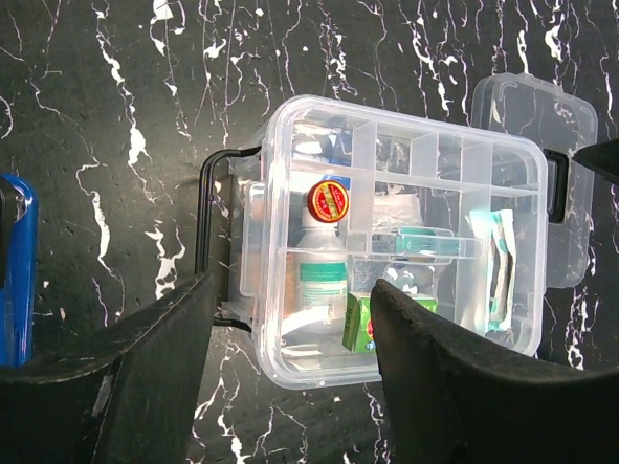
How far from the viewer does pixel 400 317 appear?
0.10 meters

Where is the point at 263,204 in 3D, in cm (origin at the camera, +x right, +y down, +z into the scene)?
(-2.5, -1.5, 22.1)

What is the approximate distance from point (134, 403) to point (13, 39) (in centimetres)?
30.9

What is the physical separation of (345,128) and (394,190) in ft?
0.22

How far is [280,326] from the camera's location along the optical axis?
21.9 cm

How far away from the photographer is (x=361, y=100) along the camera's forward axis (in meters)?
0.39

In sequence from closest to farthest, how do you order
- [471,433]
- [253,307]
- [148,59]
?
[471,433] < [253,307] < [148,59]

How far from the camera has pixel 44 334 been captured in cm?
28.1

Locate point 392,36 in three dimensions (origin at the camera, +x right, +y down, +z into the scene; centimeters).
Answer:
(8.0, -18.9, 39.8)

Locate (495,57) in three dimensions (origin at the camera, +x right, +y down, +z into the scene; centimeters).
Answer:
(20.3, -19.1, 45.2)

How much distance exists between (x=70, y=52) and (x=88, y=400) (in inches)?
12.14

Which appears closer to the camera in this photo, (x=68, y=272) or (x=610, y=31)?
(x=68, y=272)

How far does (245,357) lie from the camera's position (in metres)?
0.34

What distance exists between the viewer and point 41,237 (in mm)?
281

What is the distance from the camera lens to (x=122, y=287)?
0.30 meters

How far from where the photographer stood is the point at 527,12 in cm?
47.1

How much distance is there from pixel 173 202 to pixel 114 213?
43 mm

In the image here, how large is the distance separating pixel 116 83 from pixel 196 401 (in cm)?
26.5

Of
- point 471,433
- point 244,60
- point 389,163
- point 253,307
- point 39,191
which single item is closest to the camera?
point 471,433

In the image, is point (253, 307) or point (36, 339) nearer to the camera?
point (253, 307)

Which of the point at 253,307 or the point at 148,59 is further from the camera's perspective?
the point at 148,59

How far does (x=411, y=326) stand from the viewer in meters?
0.10
